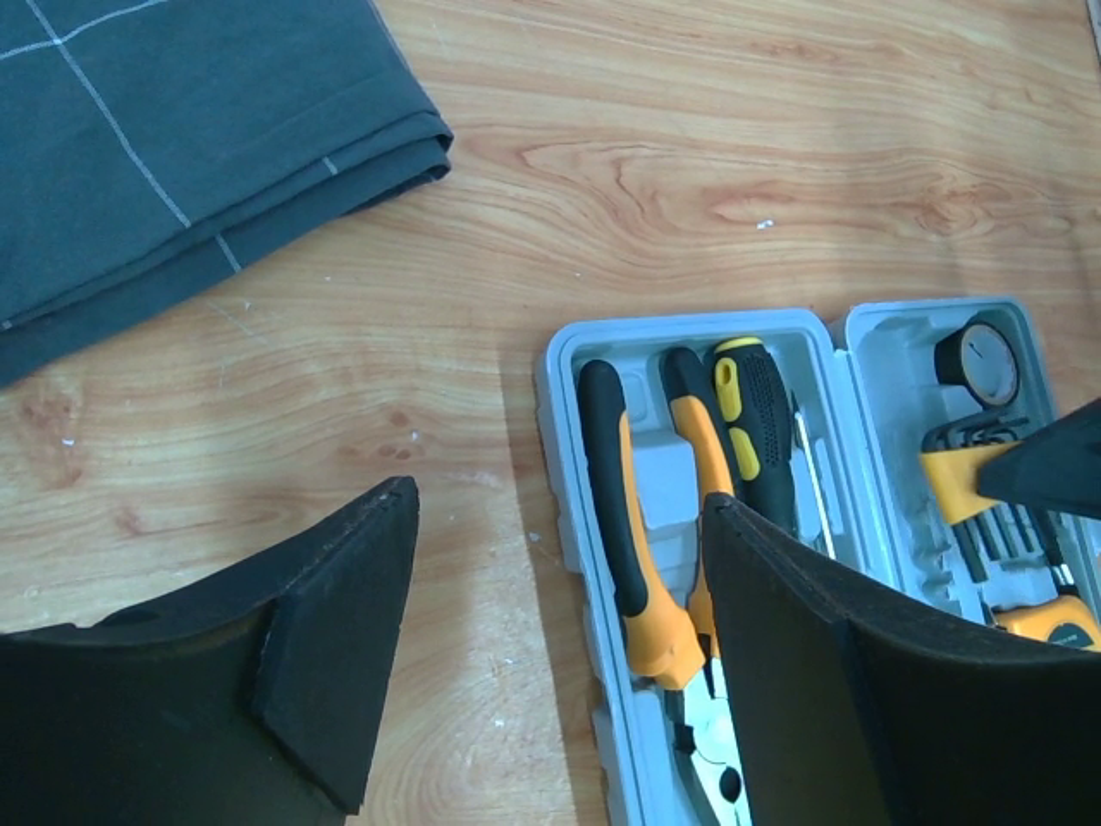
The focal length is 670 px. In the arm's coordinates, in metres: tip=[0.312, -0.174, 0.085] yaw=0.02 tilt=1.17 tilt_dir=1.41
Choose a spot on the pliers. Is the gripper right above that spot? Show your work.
Pliers: at (671, 641)
Spot straight below the gripper: (471, 529)
Gap right in the picture ≈ 0.058 m
Gap up in the picture ≈ -0.032 m
Picture right, in the arm's axes = (cos(yaw), sin(yaw)) = (cos(0.02), sin(0.02)) = (1.000, 0.020)
Picture up, in the arm's axes = (-sin(yaw), cos(yaw)) = (-0.020, 1.000)
Move = gap right × picture right + gap up × picture up = 0.058 × (1.000, 0.020) + (-0.032) × (-0.020, 1.000) = (0.059, -0.031) m
Target = tip + move = (0.312, -0.174) + (0.059, -0.031) = (0.371, -0.205) m
Length of the move = √(0.059² + (-0.031)²) = 0.067 m
Lined up (within 0.02 m)? 0.067 ≥ 0.02, so no
